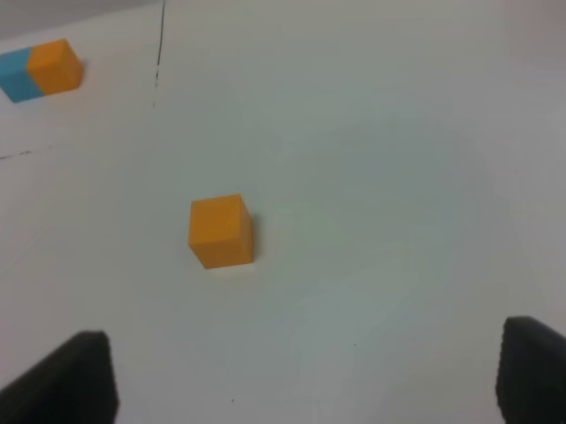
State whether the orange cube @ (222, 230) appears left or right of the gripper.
Left.
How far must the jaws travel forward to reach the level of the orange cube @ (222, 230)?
8.5in.
